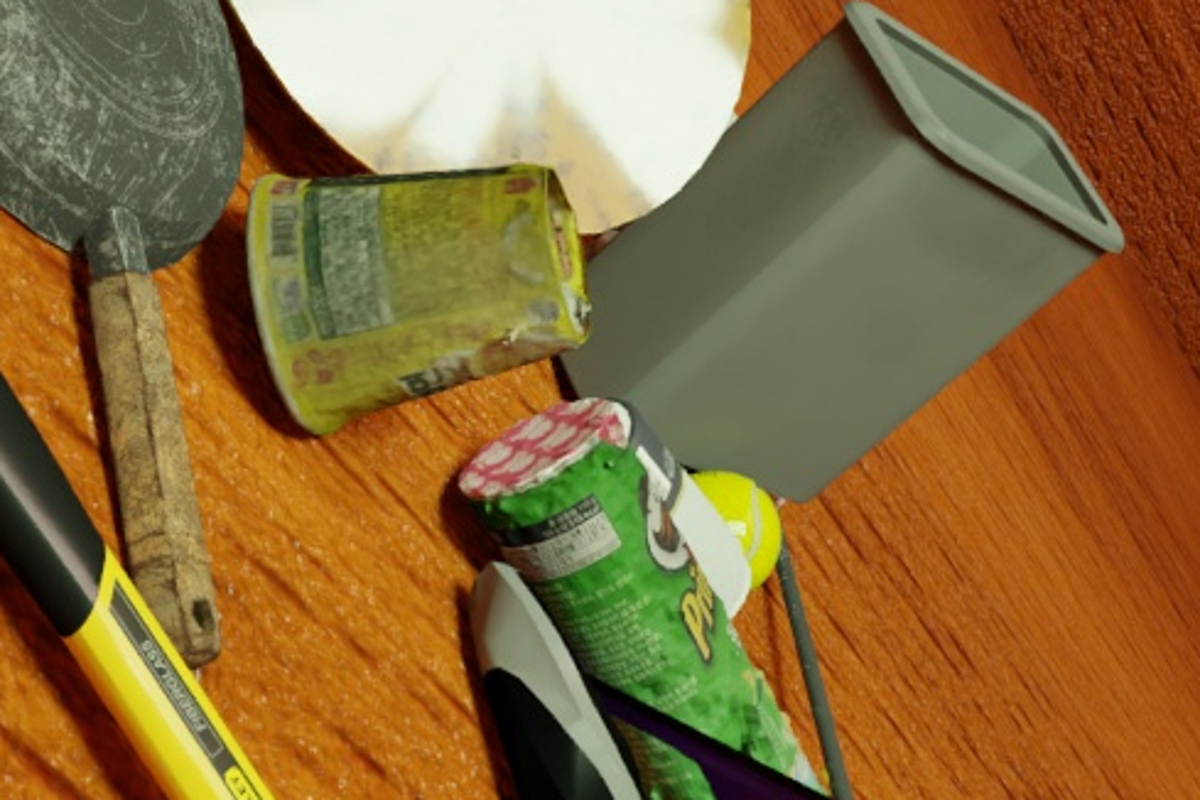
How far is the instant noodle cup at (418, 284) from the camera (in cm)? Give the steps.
Edge pixels: (251, 297), (588, 297)
Real size ≈ 12.4 cm
Size in pixels = 588 − 251 = 337 px
Focal length ≈ 2250 px
Distance from the camera = focal length × real size / size in pixels = 2250 × 12.4 / 337 = 82.8 cm
